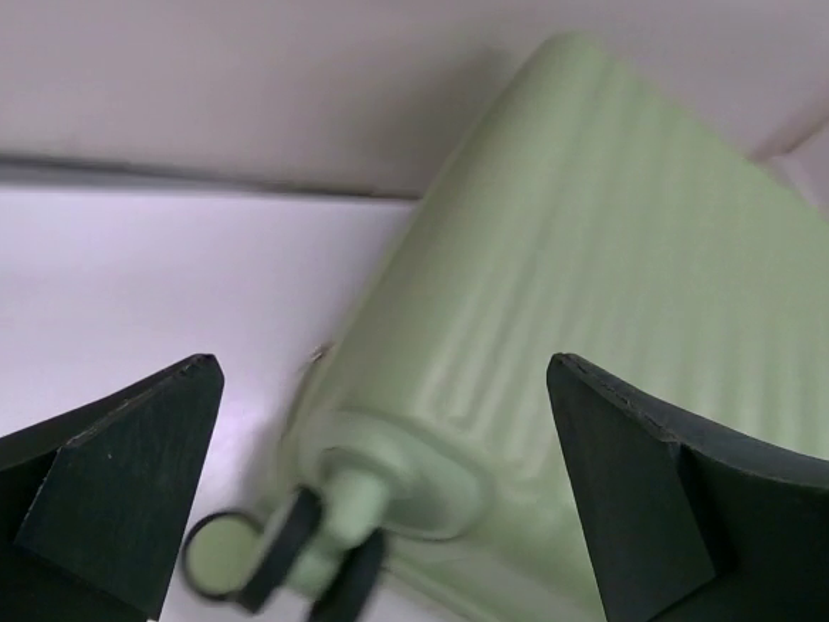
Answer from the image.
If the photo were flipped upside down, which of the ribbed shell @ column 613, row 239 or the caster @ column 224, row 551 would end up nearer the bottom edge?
the ribbed shell
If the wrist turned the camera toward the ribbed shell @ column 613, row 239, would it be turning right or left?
right
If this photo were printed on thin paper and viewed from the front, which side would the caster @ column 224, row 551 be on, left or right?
left
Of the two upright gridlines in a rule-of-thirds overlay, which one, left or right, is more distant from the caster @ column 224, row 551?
right
